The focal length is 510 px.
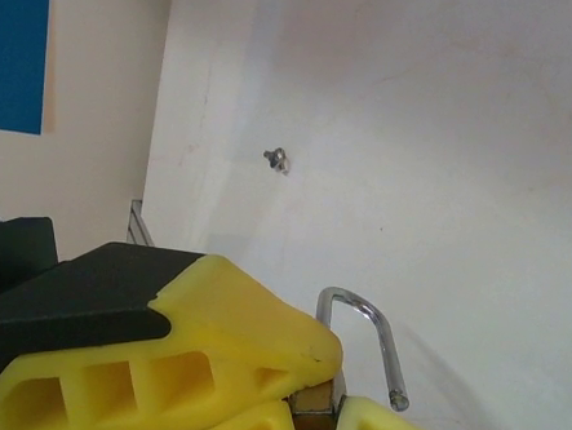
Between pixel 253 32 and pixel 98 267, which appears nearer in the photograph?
pixel 98 267

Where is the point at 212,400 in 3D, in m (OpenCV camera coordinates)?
(-0.013, 0.034, 0.091)

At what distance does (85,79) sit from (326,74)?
1.552ft

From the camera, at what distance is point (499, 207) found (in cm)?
17.1

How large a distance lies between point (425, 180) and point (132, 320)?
0.149 metres

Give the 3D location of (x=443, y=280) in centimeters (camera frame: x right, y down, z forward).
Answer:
(6.1, 2.5, 19.1)

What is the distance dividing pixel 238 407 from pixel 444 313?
12.0cm

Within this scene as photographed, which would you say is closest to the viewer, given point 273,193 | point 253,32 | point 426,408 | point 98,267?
point 98,267

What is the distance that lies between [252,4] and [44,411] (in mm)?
357

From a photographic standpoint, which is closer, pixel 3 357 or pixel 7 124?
pixel 3 357

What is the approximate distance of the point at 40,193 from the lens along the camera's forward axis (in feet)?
2.274

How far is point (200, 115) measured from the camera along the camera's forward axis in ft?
1.591

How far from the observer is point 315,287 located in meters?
0.276

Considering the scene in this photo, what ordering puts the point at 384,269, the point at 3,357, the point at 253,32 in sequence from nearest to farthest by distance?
the point at 3,357, the point at 384,269, the point at 253,32

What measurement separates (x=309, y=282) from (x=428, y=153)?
0.357 feet

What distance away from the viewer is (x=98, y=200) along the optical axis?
0.726 metres

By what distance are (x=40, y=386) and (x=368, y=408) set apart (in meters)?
0.057

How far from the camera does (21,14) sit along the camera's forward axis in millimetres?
611

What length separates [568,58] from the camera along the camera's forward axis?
153mm

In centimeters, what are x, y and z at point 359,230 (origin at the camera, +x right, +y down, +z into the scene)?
(3.6, 0.8, 24.3)

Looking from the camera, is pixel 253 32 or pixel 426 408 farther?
pixel 253 32

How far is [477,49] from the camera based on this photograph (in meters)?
0.187

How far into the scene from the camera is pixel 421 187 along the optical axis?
207 millimetres
